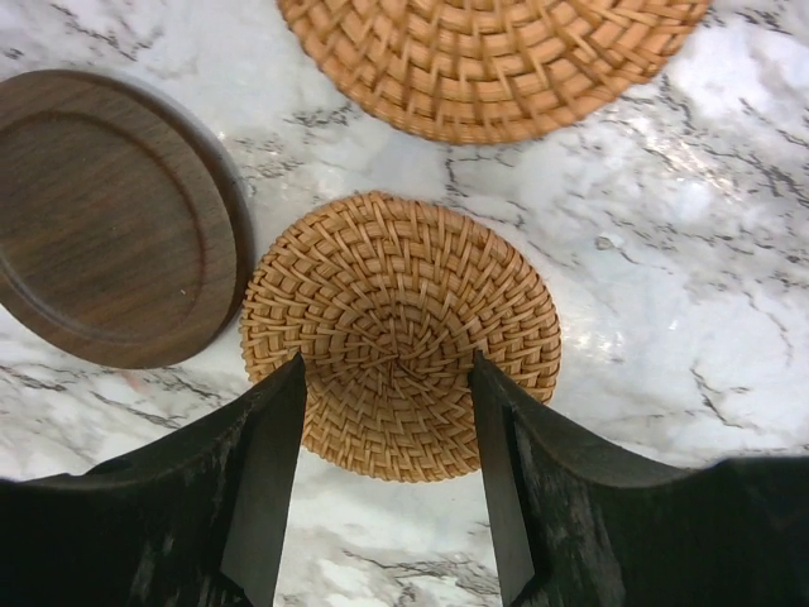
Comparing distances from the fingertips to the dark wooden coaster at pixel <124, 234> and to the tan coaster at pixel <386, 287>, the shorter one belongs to the tan coaster.
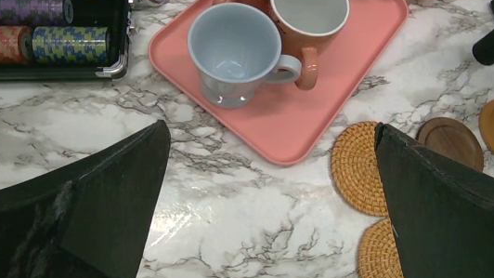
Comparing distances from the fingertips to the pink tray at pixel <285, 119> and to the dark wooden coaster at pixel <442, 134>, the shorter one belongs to the pink tray.
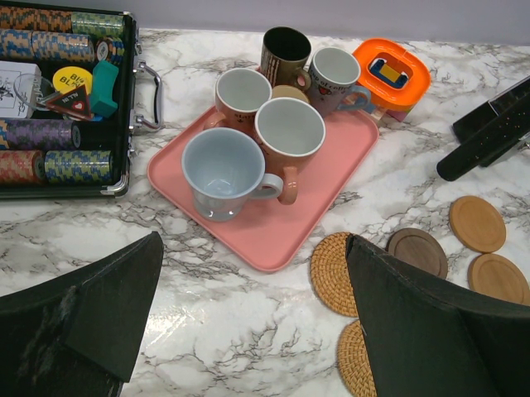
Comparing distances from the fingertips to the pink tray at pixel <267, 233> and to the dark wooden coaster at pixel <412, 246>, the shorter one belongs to the pink tray.
